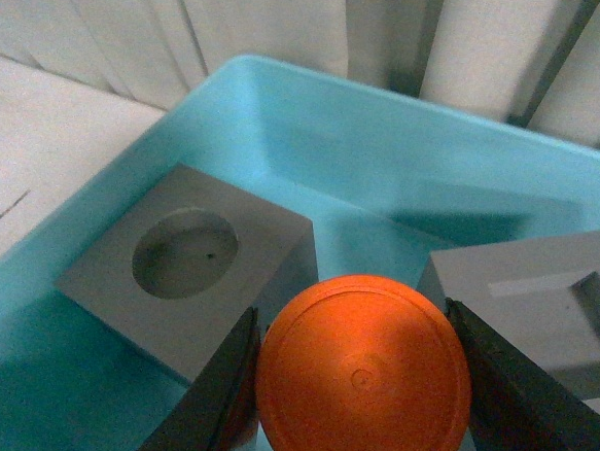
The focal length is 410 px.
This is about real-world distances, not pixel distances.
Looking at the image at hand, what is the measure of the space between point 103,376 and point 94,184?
11.6 centimetres

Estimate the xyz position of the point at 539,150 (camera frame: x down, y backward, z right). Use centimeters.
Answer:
(-3.6, -19.2, 11.4)

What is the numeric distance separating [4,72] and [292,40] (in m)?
0.394

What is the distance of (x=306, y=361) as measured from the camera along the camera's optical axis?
8.5cm

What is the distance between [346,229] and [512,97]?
0.131 m

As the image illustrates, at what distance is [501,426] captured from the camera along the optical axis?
0.075 metres

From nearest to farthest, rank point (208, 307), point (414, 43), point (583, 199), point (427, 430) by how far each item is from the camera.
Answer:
point (427, 430), point (208, 307), point (583, 199), point (414, 43)

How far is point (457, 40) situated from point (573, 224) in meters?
0.113

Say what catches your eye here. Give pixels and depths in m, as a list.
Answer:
- round-recess cube (183, 264): 0.197 m
- square-recess cube (550, 301): 0.169 m

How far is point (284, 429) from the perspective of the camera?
3.19 inches

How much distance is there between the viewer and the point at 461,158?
0.218m

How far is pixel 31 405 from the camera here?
201 mm

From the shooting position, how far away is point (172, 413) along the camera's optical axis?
0.222 feet

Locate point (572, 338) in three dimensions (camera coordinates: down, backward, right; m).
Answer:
(0.044, -0.160, 0.108)

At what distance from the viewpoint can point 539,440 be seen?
0.212ft

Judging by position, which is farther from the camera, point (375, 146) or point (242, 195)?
point (375, 146)

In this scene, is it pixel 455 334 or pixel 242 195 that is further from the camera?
pixel 242 195

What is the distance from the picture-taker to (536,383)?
0.070m
